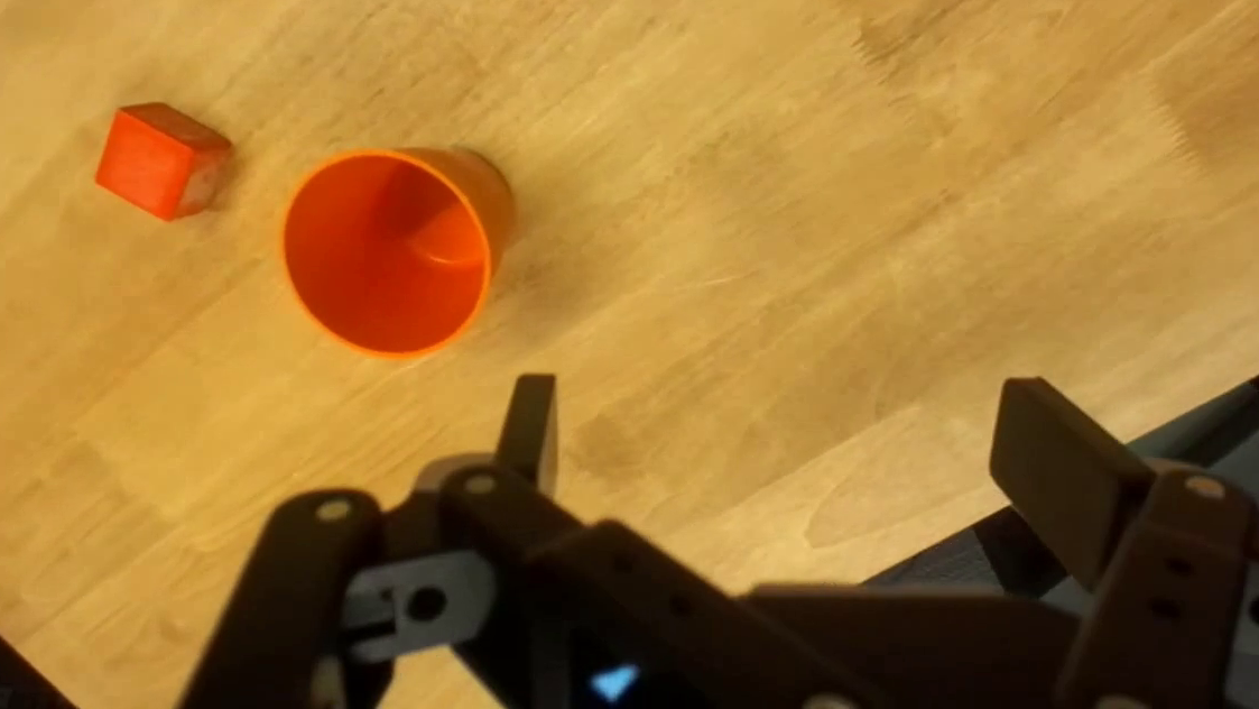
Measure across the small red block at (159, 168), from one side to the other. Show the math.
Physical span ≈ 4.5 cm
Edge pixels: (139, 207), (187, 116)
Span in the image = sqrt((187 - 139)^2 + (207 - 116)^2) = 103 px
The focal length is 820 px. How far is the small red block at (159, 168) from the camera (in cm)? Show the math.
Distance from the camera = focal length * physical span / span in the image = 820 * 4.5 / 103 = 35.8 cm
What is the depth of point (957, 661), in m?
0.09
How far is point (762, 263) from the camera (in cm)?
36.5
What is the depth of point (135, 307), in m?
0.41
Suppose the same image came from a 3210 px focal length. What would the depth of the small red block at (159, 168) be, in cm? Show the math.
Distance from the camera = focal length * physical span / span in the image = 3210 * 4.5 / 103 = 140.2 cm
